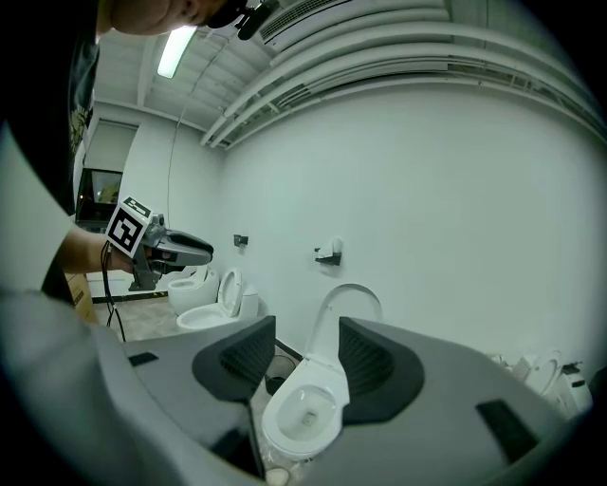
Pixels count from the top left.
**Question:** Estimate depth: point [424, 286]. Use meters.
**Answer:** 0.682 m.

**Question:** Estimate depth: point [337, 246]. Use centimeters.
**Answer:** 95.6 cm.

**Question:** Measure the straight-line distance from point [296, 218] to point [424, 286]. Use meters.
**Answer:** 1.048 m.

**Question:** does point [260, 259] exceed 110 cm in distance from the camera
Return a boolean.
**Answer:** True

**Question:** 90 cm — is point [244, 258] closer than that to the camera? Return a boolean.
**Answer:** False

